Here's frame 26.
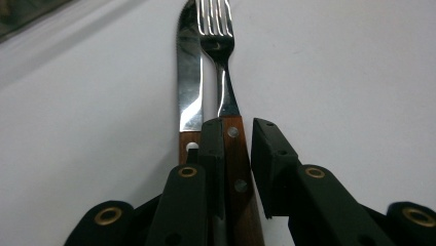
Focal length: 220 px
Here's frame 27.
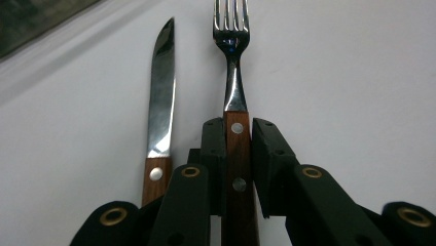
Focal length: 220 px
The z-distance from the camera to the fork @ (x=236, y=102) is 108 millimetres.
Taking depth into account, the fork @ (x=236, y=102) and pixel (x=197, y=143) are 36 millimetres apart.
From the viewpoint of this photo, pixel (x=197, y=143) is 128 millimetres away.
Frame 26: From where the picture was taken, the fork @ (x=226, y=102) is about 111 millimetres away.
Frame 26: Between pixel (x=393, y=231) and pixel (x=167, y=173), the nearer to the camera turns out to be pixel (x=393, y=231).
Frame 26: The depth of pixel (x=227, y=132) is 96 millimetres.
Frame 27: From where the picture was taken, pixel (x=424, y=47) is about 165 millimetres away.
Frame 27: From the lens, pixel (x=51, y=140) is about 125 millimetres away.
